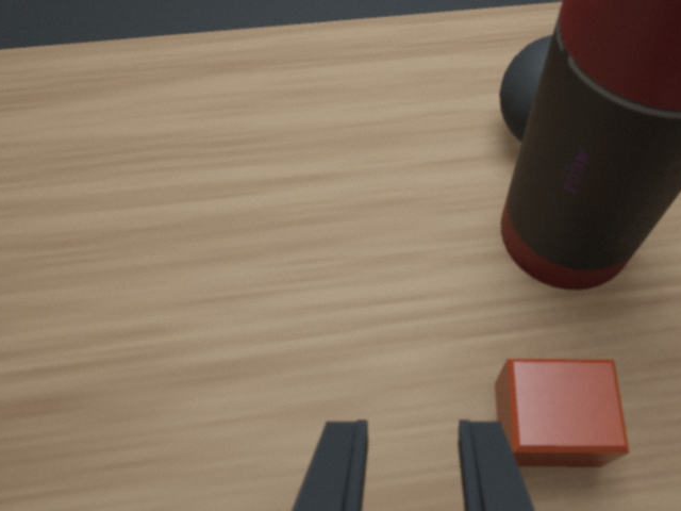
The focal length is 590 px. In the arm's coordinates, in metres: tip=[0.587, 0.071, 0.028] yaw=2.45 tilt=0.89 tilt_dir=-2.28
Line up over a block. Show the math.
Block: pixel (562, 412)
Going straight down, the gripper lands at: (409, 470)
Offset right in the image ≈ 0.038 m
Offset up in the image ≈ 0.011 m
Image right, in the arm's axes = (cos(yaw), sin(yaw)) = (cos(2.45), sin(2.45)) = (-0.770, 0.638)
Image up, in the arm's axes = (-sin(yaw), cos(yaw)) = (-0.638, -0.770)
Move = offset right × image right + offset up × image up = 0.038 × (-0.770, 0.638) + 0.011 × (-0.638, -0.770) = (-0.036, 0.016) m
Goal = tip + move = (0.587, 0.071) + (-0.036, 0.016) = (0.551, 0.087) m
Distance to move = √((-0.036)² + 0.016²) = 0.039 m
Lined up before moving (within 0.02 m)? 0.039 ≥ 0.02, so no
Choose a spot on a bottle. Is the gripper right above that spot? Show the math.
Bottle: pixel (630, 124)
Going straight down, the gripper lands at: (409, 470)
Offset right in the image ≈ 0.045 m
Offset up in the image ≈ 0.058 m
Image right, in the arm's axes = (cos(yaw), sin(yaw)) = (cos(2.45), sin(2.45)) = (-0.770, 0.638)
Image up, in the arm's axes = (-sin(yaw), cos(yaw)) = (-0.638, -0.770)
Move = offset right × image right + offset up × image up = 0.045 × (-0.770, 0.638) + 0.058 × (-0.638, -0.770) = (-0.072, -0.016) m
Goal = tip + move = (0.587, 0.071) + (-0.072, -0.016) = (0.515, 0.055) m
Distance to move = √((-0.072)² + (-0.016)²) = 0.074 m
Lined up (within 0.02 m)? 0.074 ≥ 0.02, so no
